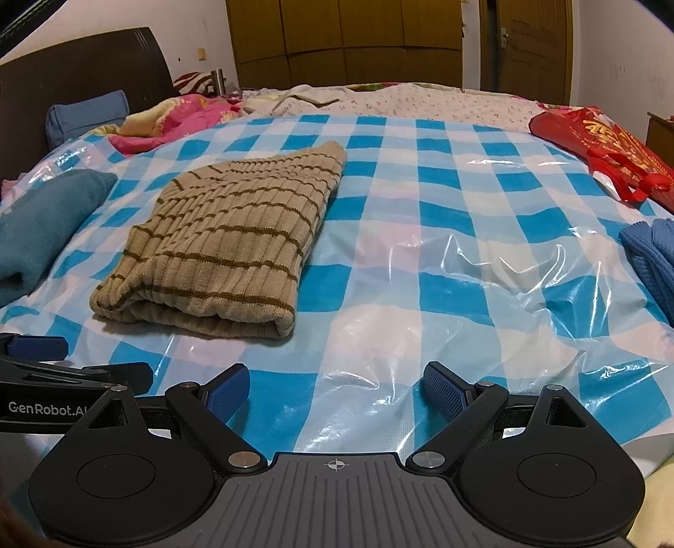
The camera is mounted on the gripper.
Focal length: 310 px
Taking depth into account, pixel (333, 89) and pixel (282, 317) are 91 cm apart.
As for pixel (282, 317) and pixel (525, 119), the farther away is pixel (525, 119).
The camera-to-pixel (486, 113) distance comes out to 63 cm.
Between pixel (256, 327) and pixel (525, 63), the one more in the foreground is pixel (256, 327).
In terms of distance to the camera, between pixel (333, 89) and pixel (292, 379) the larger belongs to pixel (333, 89).
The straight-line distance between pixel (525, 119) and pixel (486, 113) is 13 cm.
